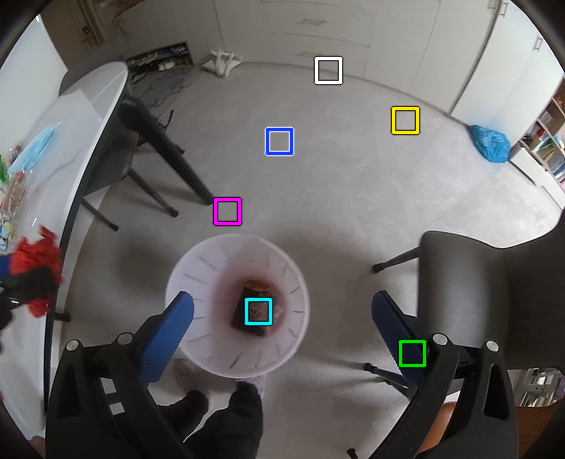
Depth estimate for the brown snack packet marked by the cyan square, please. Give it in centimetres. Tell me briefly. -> 52.1 centimeters or so.
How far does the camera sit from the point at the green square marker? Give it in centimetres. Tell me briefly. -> The point at the green square marker sits about 6.4 centimeters away.
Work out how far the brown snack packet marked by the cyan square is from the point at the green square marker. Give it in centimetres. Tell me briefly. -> Roughly 49.3 centimeters.
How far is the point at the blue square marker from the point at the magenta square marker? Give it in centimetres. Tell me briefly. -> I'd say 48.0 centimeters.
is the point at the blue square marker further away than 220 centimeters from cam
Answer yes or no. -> no
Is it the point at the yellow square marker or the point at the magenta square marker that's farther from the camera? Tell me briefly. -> The point at the yellow square marker is the farther one.
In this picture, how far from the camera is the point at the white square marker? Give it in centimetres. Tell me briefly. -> Looks like 133.6 centimeters.
